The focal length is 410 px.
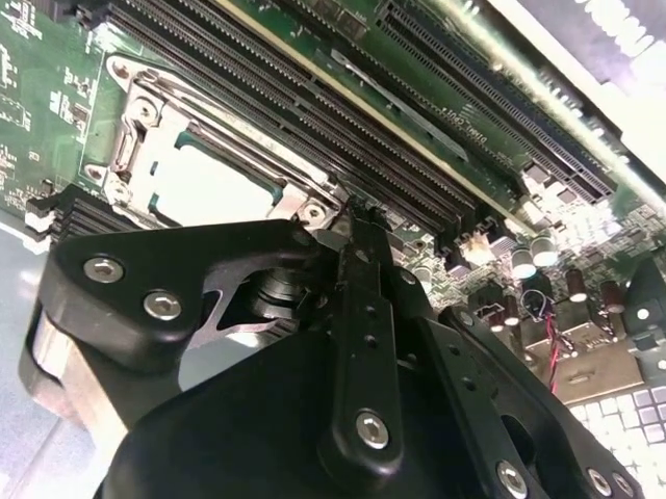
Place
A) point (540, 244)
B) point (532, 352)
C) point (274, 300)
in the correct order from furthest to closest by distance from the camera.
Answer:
point (532, 352) → point (540, 244) → point (274, 300)

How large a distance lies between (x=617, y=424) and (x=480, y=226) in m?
0.09

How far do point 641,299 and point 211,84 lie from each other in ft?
0.58

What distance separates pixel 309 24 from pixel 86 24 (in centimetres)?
6.2

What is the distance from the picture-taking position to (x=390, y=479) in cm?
5.9

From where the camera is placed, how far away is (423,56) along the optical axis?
107mm

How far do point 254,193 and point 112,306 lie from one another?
0.10 m

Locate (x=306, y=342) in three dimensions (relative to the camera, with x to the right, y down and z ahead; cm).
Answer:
(-0.5, 1.9, 8.3)

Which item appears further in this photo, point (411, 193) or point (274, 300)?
point (411, 193)

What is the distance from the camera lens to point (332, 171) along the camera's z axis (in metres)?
0.15

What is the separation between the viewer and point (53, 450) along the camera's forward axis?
17.1cm

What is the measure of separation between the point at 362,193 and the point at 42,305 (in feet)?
0.36

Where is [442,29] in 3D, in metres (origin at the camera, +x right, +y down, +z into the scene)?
(0.029, -0.056, 0.105)

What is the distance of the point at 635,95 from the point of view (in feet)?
0.16

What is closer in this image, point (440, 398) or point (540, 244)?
point (440, 398)

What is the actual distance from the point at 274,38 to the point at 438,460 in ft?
0.29

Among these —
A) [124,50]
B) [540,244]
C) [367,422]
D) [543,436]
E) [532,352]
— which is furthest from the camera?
[532,352]

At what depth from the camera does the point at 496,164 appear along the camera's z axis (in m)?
0.14

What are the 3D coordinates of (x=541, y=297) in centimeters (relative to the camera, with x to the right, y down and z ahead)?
(8.3, 2.0, 16.1)

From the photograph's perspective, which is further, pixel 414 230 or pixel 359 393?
pixel 414 230

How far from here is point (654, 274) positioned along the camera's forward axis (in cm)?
15.2

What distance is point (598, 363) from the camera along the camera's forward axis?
16.7 centimetres

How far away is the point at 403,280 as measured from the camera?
0.12 metres
